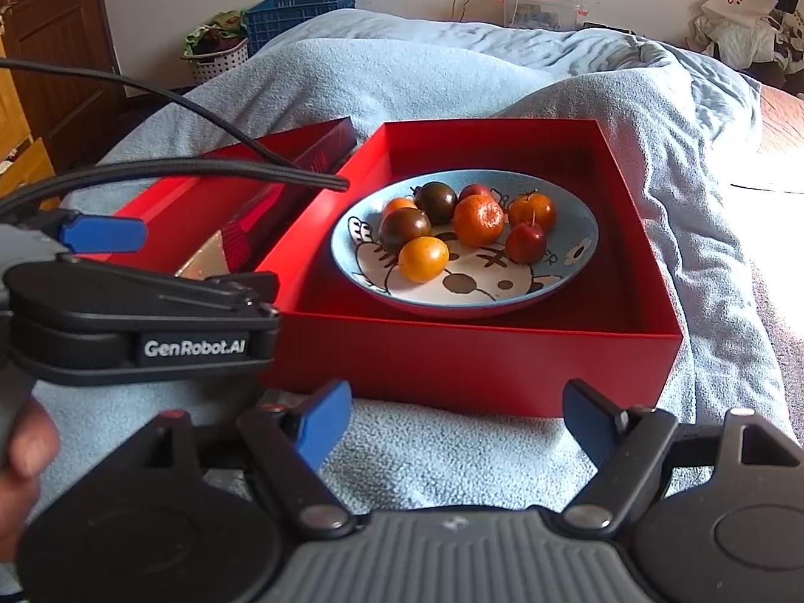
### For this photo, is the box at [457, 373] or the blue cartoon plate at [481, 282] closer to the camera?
box

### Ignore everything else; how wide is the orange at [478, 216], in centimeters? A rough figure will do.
4

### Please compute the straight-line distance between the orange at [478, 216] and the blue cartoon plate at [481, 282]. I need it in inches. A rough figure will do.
2

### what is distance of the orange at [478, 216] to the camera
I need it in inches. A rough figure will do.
14

